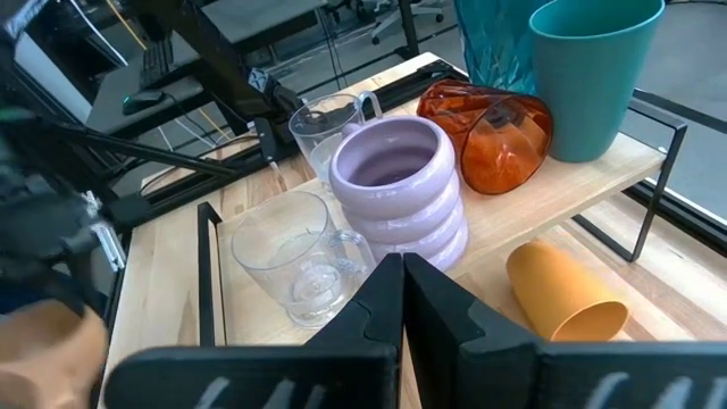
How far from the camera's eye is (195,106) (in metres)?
1.048

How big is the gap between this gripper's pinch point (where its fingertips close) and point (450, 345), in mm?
48

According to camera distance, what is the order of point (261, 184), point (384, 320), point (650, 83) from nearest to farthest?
point (384, 320)
point (261, 184)
point (650, 83)

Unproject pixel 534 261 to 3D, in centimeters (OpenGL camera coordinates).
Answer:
(17.3, -6.1, -38.9)

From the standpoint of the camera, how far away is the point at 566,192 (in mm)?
317

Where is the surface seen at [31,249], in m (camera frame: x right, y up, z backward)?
(-0.284, -0.038, -0.304)

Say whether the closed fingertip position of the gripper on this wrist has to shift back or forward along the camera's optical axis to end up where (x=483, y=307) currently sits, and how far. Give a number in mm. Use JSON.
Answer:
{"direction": "back", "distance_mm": 38}

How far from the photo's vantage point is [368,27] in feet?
11.306

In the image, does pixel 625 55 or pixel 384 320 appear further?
pixel 625 55

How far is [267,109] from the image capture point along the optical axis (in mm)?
695

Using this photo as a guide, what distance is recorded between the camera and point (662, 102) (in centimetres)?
197.1

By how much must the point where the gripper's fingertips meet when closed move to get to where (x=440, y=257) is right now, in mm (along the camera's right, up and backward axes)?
(40, -21, -163)

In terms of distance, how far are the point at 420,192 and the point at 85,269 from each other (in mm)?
322

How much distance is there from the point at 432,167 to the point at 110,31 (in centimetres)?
358.0

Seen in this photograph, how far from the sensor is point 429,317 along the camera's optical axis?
73 mm

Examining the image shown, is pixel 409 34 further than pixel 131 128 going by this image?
Yes

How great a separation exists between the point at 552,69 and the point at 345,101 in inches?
7.81

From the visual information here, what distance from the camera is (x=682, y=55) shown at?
7.252ft

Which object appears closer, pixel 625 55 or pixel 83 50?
pixel 625 55

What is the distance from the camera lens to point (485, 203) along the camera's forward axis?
33.4cm

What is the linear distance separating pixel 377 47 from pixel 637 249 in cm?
317.6

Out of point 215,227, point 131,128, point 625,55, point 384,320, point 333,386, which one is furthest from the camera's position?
point 131,128

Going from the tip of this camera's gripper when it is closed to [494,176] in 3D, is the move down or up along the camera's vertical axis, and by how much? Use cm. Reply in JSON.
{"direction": "up", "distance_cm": 4.2}

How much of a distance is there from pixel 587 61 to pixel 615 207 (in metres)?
0.280

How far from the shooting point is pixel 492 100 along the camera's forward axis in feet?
0.975

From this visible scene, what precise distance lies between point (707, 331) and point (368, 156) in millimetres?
358

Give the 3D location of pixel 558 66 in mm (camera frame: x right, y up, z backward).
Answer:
(139, 103, -272)
